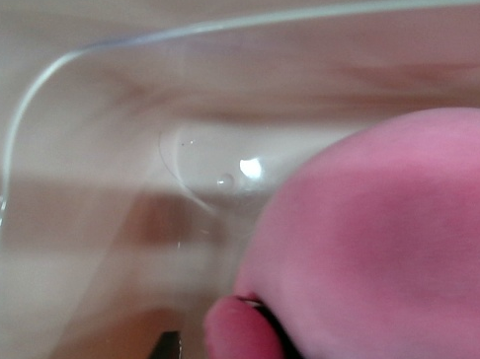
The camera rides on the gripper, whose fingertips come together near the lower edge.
Reaching the toy near (414, 270) means the fingers travel 6.1 centimetres right, 4.5 centimetres up and 3.5 centimetres back.
